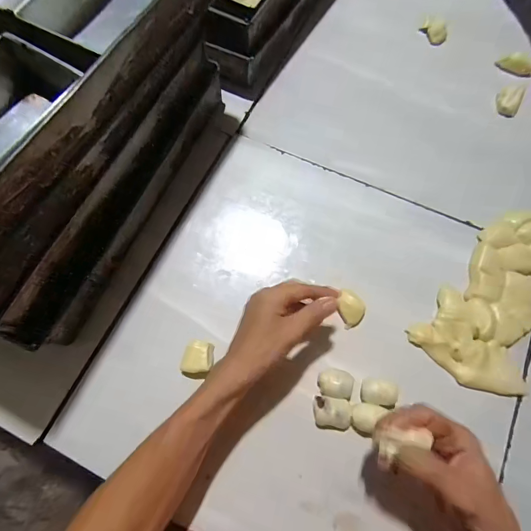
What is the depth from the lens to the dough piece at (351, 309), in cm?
41.7
